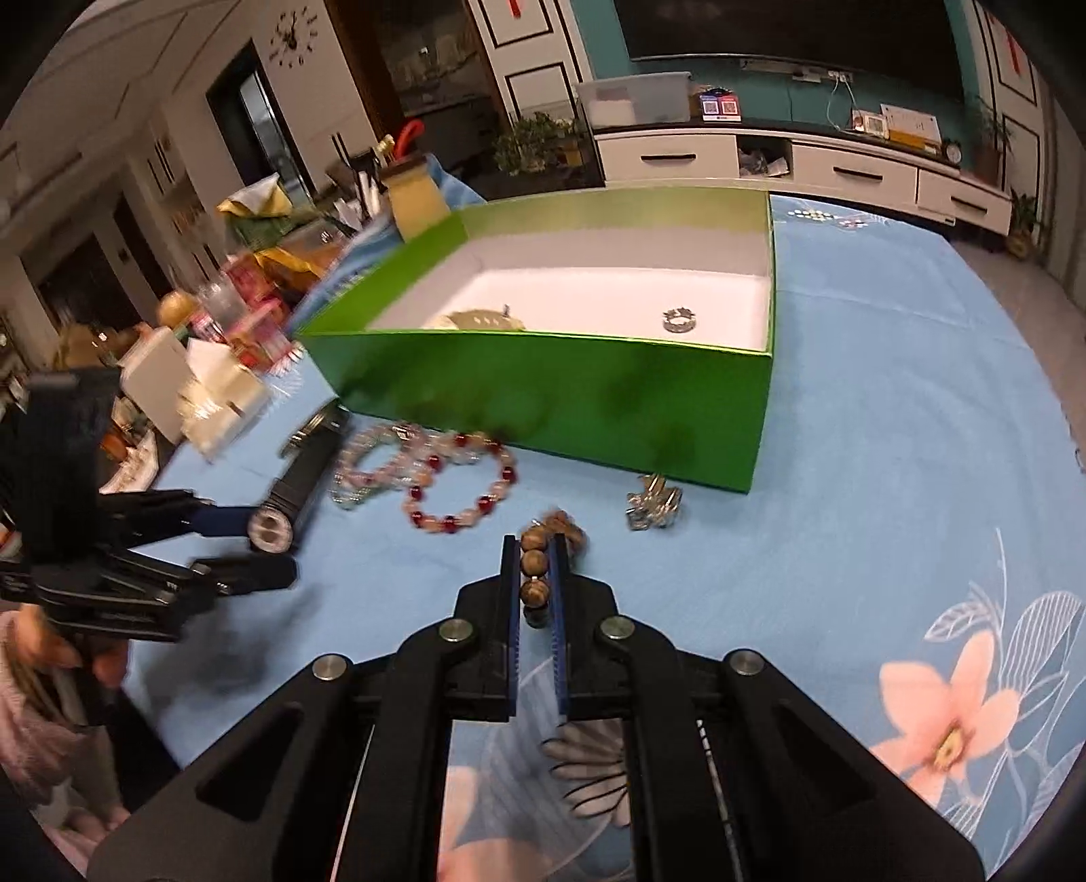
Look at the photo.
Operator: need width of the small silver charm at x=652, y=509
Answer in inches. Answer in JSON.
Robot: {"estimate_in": 0.9}
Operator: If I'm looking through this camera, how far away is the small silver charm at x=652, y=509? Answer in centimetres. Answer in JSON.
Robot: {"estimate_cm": 16.8}
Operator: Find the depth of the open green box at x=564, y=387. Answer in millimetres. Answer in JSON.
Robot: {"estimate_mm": 165}
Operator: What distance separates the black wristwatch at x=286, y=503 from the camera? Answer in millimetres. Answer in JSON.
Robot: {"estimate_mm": 208}
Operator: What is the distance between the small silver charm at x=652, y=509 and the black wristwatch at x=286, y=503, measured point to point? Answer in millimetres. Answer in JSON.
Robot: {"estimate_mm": 196}
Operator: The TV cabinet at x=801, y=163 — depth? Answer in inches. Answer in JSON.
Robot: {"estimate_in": 44.8}
